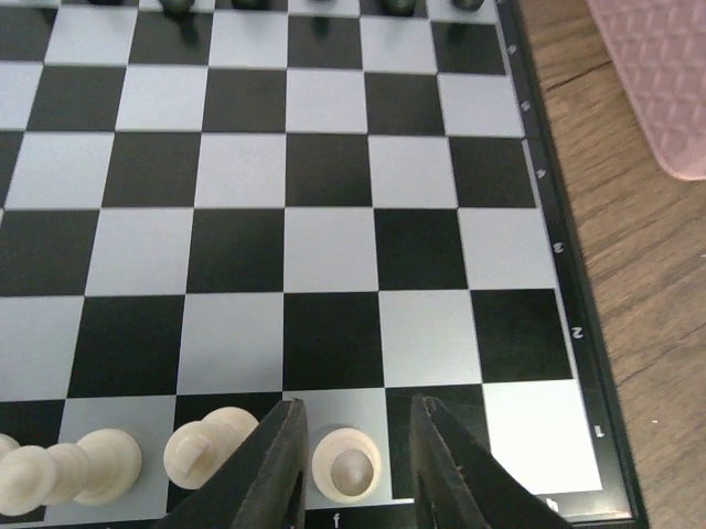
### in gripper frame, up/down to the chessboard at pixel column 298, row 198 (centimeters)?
2.9 cm up

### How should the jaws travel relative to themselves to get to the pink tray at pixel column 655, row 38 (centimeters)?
13.1 cm to the right / 8.4 cm up / 14.2 cm forward

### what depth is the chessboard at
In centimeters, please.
15.5 cm

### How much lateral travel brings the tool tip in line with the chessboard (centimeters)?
2.2 cm to the left

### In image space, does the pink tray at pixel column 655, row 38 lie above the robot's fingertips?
yes

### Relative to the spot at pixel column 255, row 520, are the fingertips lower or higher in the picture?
higher

